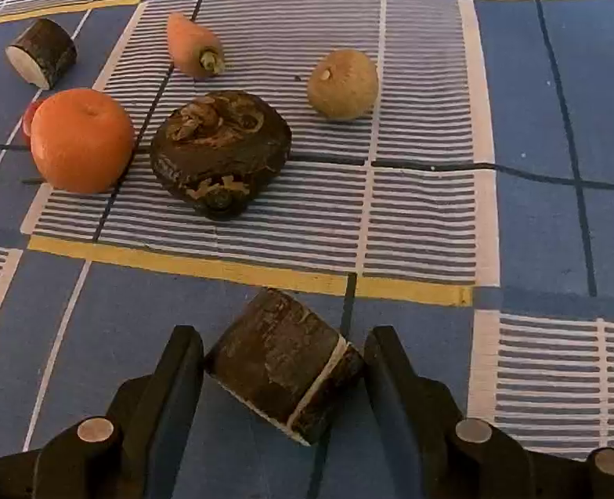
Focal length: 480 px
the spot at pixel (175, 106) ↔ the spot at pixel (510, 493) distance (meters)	0.18
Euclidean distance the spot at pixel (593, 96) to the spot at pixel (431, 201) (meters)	0.09
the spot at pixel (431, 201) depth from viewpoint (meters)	0.15
